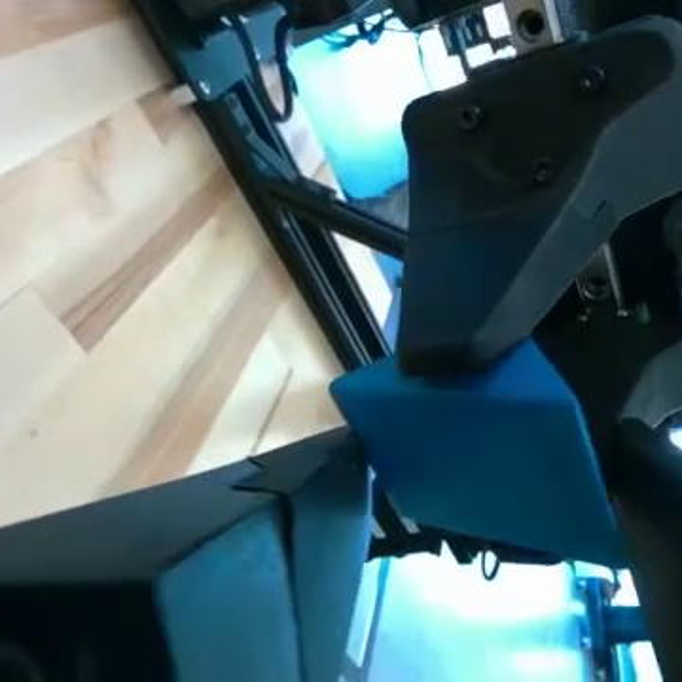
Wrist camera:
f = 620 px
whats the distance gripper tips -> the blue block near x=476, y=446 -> Straight-line range from the fingertips to the blue block near x=476, y=446: 0.025 m.
